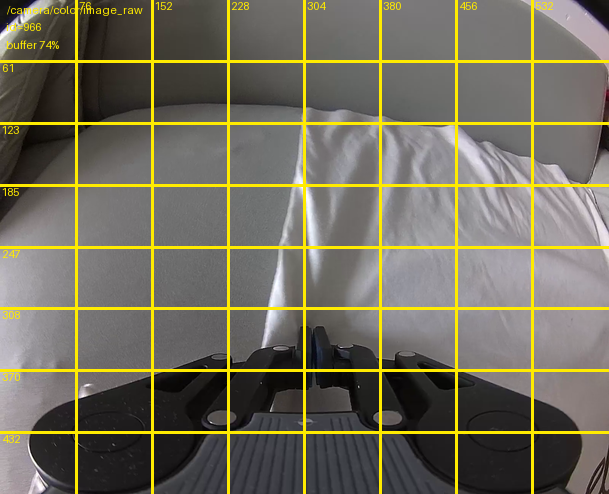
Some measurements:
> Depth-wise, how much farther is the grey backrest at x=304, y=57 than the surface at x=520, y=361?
~15.2 centimetres.
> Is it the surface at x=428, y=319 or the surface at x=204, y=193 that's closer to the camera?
The surface at x=428, y=319.
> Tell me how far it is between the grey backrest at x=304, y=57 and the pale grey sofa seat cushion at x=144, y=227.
~28.6 centimetres.
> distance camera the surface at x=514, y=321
~15.9 centimetres.
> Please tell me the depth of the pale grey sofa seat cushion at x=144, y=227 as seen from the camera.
~19.1 centimetres.
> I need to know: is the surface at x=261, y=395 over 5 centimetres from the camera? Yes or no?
Yes.
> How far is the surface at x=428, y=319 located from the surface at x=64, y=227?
~30.5 centimetres.
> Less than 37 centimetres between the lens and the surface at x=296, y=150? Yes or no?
Yes.
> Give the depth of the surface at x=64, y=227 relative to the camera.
~18.9 centimetres.
